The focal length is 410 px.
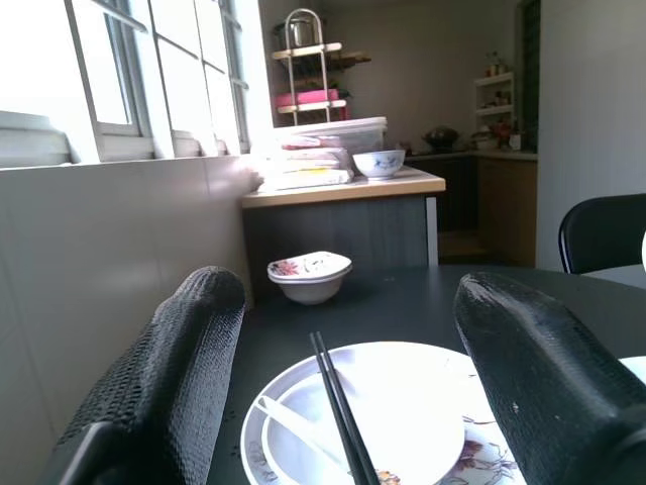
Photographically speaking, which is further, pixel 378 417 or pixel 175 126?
pixel 175 126

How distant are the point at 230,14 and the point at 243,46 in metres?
0.085

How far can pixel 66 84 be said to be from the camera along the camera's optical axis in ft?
1.511

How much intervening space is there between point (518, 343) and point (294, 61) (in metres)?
1.311

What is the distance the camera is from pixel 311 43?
48.40 inches

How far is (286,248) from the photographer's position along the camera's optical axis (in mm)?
875

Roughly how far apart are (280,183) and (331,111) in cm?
44.4

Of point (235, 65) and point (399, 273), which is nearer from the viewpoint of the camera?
point (399, 273)

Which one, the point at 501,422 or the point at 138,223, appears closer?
the point at 501,422

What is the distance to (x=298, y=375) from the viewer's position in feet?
1.247

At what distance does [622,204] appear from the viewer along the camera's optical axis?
0.999 meters

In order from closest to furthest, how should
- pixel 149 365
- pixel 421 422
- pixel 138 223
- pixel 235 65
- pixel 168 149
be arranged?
pixel 149 365, pixel 421 422, pixel 138 223, pixel 168 149, pixel 235 65

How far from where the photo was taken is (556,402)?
0.211 feet

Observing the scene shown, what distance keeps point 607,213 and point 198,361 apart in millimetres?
1157

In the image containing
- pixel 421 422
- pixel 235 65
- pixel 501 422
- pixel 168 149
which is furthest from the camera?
pixel 235 65

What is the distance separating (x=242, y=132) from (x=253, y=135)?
0.039 m

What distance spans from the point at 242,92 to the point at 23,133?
0.805 m

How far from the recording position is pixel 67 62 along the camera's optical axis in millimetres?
456

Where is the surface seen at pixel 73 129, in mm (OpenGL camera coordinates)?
(-295, 127, -469)

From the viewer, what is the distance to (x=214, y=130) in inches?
35.12

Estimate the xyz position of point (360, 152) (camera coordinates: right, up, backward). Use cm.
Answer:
(8.1, 22.3, -103.9)

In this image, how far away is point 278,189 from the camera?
0.900 meters

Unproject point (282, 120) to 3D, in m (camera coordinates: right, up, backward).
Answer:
(-0.144, 0.367, -1.258)
